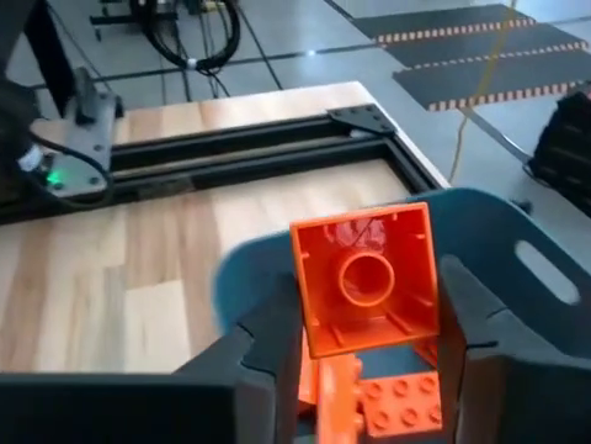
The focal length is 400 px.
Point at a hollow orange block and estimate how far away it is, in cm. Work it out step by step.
Position in the image: (365, 250)
Edge pixels: (357, 210), (378, 346)
Apparent size = √((378 − 357)² + (346 − 210)²) = 138 px
Actual size ≈ 3.1 cm
Depth = focal length × actual size ÷ apparent size = 400 × 3.1 ÷ 138 = 9.0 cm
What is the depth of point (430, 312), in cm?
8.9
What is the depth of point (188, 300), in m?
0.302
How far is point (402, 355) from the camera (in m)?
0.269
